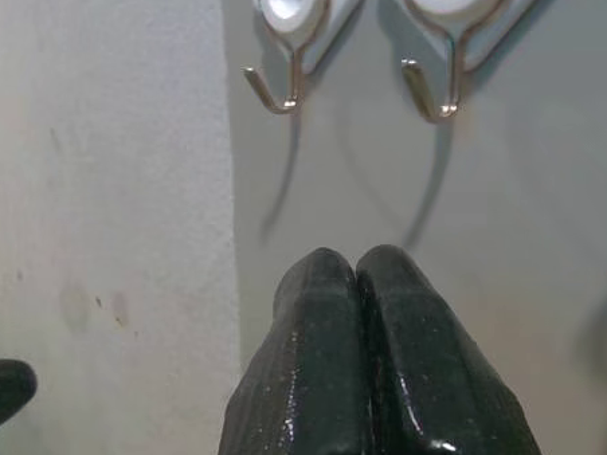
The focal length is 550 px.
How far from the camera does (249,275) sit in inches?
8.23

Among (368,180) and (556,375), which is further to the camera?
(368,180)

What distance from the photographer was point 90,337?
0.383 m

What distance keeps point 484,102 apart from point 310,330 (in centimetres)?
7.5

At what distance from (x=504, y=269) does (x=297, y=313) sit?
0.065 m

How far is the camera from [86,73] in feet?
0.991

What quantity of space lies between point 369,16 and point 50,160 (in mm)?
311

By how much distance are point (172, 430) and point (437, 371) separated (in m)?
0.266

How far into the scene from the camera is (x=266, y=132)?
0.605 ft

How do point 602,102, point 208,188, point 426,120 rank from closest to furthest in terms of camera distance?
point 602,102 → point 426,120 → point 208,188

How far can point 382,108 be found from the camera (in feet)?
0.464

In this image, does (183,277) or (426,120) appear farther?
(183,277)

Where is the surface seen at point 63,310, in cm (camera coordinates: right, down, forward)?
(-18.8, 6.5, 42.7)

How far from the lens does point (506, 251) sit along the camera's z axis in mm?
118

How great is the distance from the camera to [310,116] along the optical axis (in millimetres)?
165

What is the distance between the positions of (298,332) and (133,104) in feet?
0.733

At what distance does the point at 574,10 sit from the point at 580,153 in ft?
0.089

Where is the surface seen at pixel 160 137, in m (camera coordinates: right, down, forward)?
(-0.065, -0.040, 0.247)

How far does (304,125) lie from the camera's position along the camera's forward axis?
16.7cm

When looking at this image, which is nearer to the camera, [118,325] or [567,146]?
[567,146]

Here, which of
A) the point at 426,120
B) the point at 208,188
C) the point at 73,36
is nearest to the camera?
the point at 426,120

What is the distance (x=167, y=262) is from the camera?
0.868ft

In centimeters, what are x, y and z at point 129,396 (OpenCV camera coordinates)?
(-11.0, 10.6, 34.1)
